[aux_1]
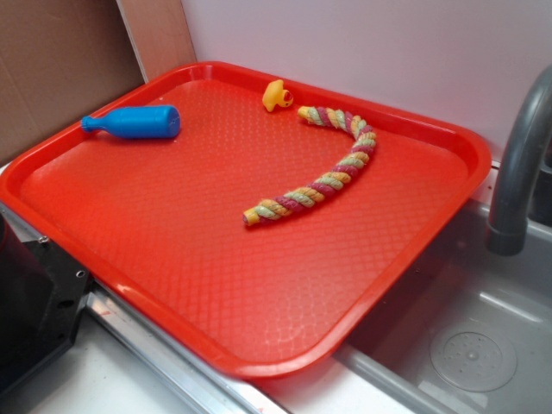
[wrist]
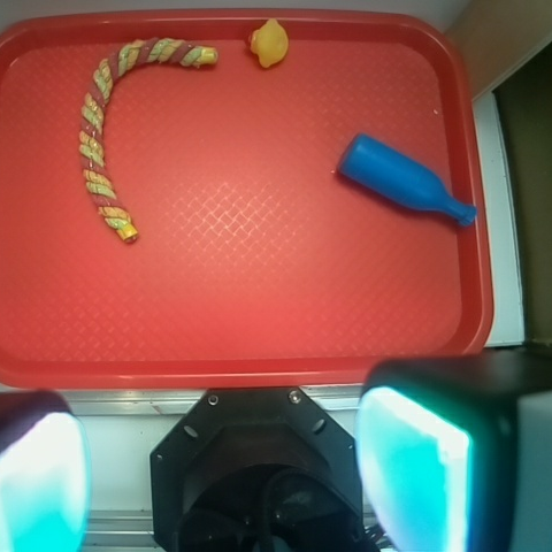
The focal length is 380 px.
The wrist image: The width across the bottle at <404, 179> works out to 3.4 cm.
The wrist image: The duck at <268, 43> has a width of 3.1 cm.
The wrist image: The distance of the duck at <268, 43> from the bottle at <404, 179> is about 15.1 cm.
